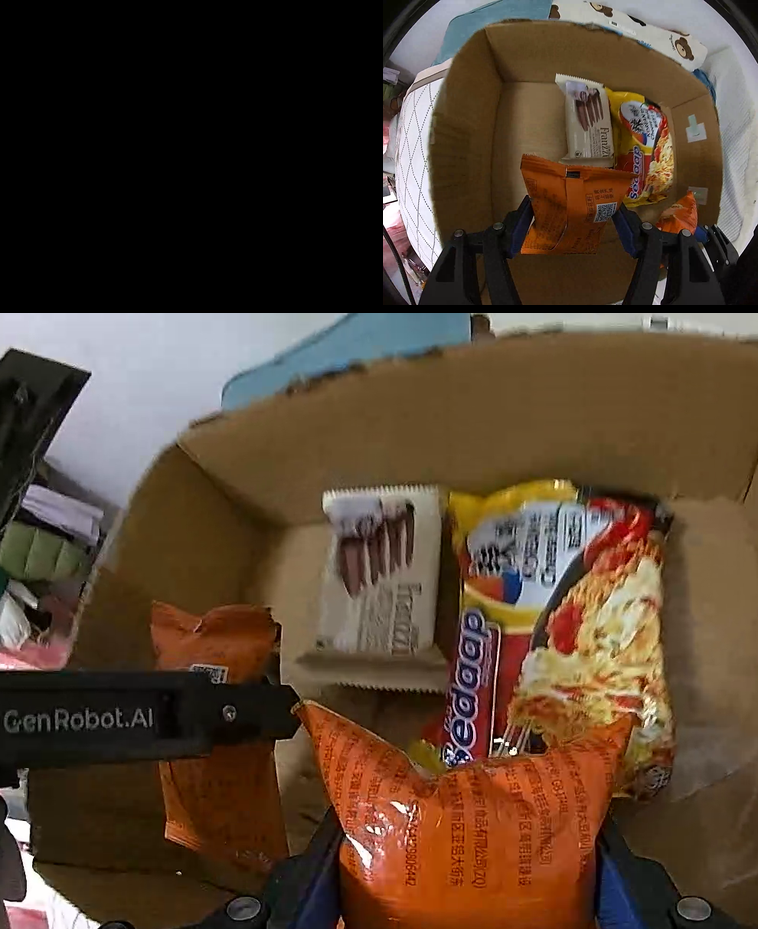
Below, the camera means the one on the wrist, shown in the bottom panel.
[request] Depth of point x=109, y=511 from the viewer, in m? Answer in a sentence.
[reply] Point x=109, y=511 is at a depth of 1.795 metres.
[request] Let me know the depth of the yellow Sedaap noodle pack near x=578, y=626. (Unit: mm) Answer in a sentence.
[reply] From the viewpoint of this photo, the yellow Sedaap noodle pack near x=578, y=626 is 167 millimetres away.
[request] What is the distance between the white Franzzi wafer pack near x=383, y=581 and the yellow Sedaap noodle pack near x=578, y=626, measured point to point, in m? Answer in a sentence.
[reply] Going straight from the white Franzzi wafer pack near x=383, y=581 to the yellow Sedaap noodle pack near x=578, y=626 covers 0.097 metres.
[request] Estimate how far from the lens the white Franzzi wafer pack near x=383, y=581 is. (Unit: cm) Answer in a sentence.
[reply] In camera coordinates, the white Franzzi wafer pack near x=383, y=581 has a depth of 22.9 centimetres.
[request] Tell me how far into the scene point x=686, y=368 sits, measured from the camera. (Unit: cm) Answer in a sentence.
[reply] The camera sees point x=686, y=368 at a depth of 15.5 centimetres.
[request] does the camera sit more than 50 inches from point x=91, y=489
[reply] yes
